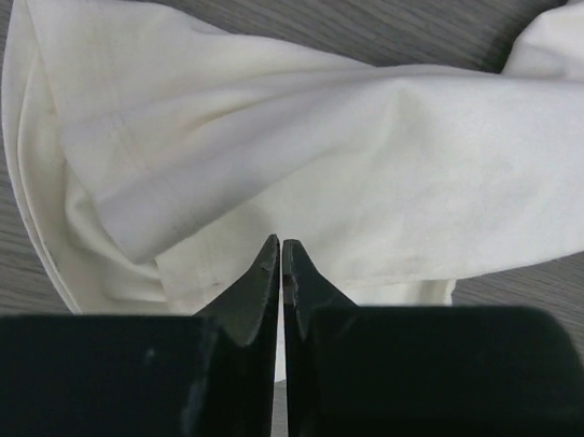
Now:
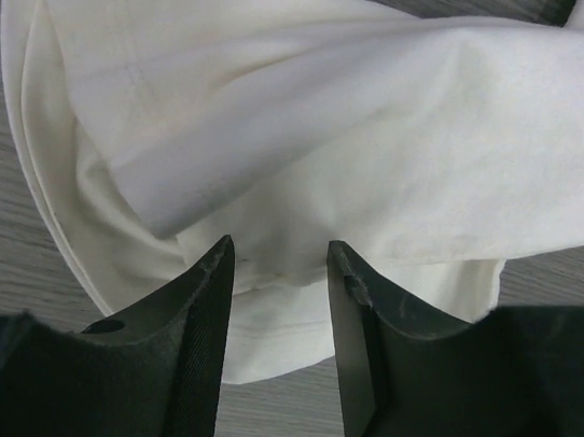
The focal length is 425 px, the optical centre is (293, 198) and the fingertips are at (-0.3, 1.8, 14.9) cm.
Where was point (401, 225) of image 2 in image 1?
[358, 249]
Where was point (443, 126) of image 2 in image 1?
[392, 161]
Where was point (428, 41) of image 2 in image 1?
[370, 89]
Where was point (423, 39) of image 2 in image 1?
[366, 88]
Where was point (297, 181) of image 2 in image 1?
[262, 210]
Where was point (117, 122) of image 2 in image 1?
[102, 162]
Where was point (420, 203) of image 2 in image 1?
[375, 229]
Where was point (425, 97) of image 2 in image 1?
[372, 136]
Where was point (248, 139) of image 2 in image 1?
[214, 175]
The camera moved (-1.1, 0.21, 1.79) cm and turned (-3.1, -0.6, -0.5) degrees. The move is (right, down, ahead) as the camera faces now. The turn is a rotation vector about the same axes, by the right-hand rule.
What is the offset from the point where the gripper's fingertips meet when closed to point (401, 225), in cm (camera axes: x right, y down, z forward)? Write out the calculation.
Same point in image 1: (358, 249)
Lens distortion: small
Without the rotation = (358, 249) rotated by (3.1, 0.6, 0.5) degrees = (362, 226)
Shift in x = 362 - 401 = -39 px
Pixels from centre = 362 - 293 = 69 px
Depth = (focal length × move right - pixels from centre × move ahead) / shift = (425 × (-1.1) - 69 × 1.79) / (-39) = (-467.5 - 123.51) / (-39) = -591.01 / (-39) = 15.2 cm
Right of the camera = (x - centre x) × depth / focal length = (401 - 293) × 15.2 / 425 = 3.9 cm
Down from the camera = (y - centre y) × depth / focal length = (225 - 198) × 15.2 / 425 = 1.0 cm
From the fingertips = (right, down, depth) - fingertips = (3.9, 1.0, 15.2) - (-0.3, 1.8, 14.9) = (4.2, -0.8, 0.3) cm
Between the fingers? maybe
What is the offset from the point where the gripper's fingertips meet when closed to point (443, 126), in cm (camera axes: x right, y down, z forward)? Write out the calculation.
Same point in image 1: (392, 161)
Lens distortion: small
Without the rotation = (392, 161) rotated by (3.1, 0.6, 0.5) degrees = (398, 138)
Shift in x = 398 - 443 = -45 px
Pixels from centre = 398 - 293 = 105 px
Depth = (focal length × move right - pixels from centre × move ahead) / shift = (425 × (-1.1) - 105 × 1.79) / (-45) = (-467.5 - 187.95) / (-45) = -655.45 / (-45) = 14.6 cm
Right of the camera = (x - centre x) × depth / focal length = (443 - 293) × 14.6 / 425 = 5.2 cm
Down from the camera = (y - centre y) × depth / focal length = (126 - 198) × 14.6 / 425 = -2.5 cm
From the fingertips = (right, down, depth) - fingertips = (5.2, -2.5, 14.6) - (-0.3, 1.8, 14.9) = (5.5, -4.3, -0.3) cm
Between the fingers? no
